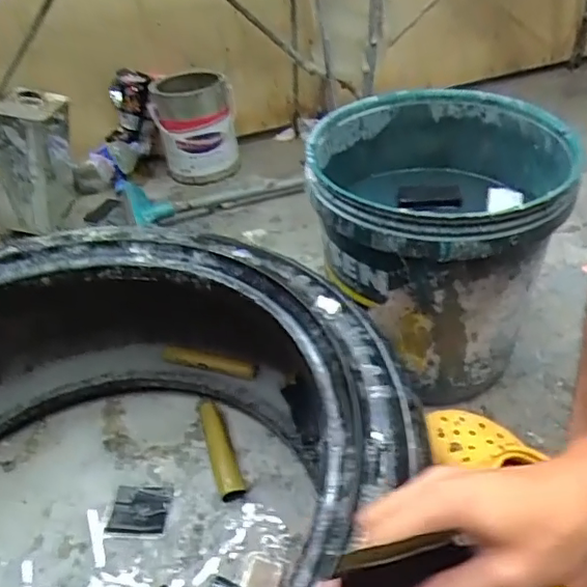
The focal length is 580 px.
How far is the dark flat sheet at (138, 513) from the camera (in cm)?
69.4
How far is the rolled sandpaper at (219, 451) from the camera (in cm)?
74.5
